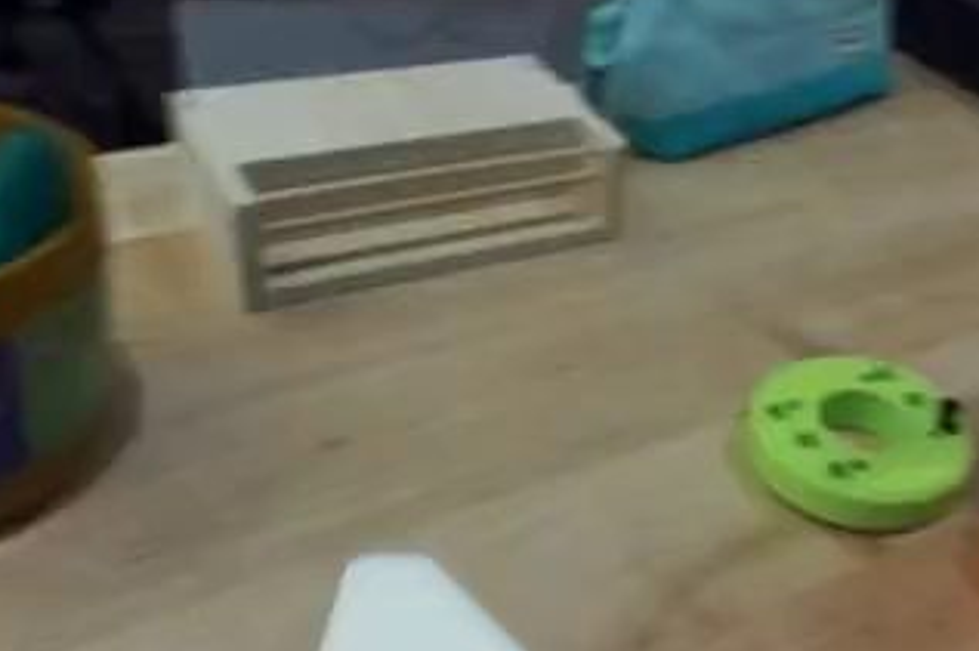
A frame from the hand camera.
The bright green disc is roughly 8.8 cm across.
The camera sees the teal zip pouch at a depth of 63.7 cm.
